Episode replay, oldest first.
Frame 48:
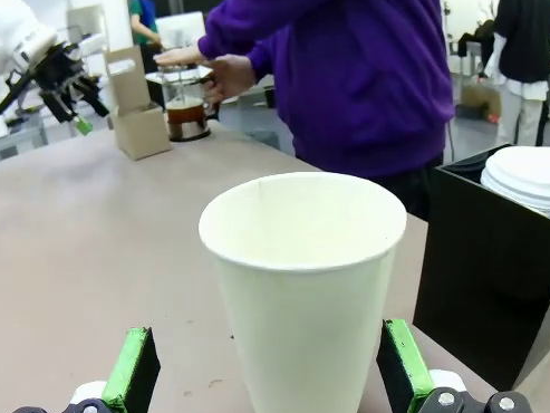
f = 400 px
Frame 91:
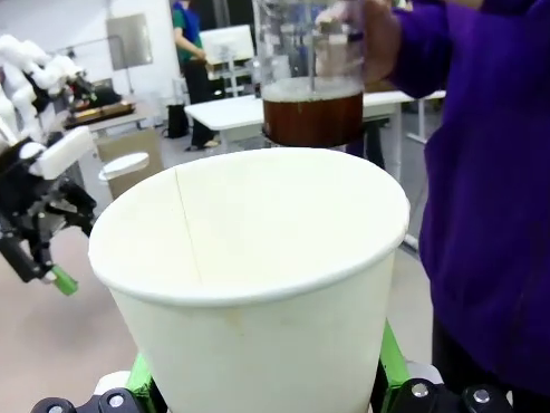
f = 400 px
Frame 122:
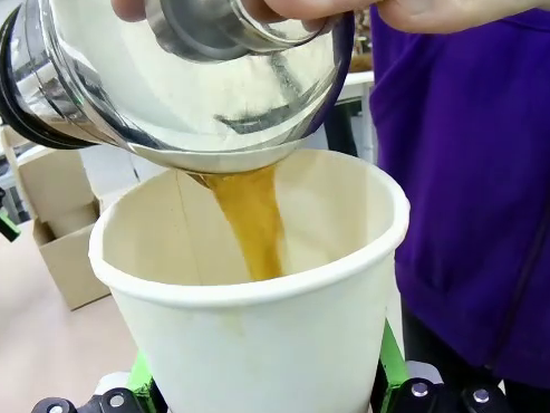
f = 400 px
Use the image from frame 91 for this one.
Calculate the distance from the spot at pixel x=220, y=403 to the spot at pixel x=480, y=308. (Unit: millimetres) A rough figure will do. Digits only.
388

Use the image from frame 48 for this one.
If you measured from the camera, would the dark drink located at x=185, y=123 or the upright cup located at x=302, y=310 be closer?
upright cup

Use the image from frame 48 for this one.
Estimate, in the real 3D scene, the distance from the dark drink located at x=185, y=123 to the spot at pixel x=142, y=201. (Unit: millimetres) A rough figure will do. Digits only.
311

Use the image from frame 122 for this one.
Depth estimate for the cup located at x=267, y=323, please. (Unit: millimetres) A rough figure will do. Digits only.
69

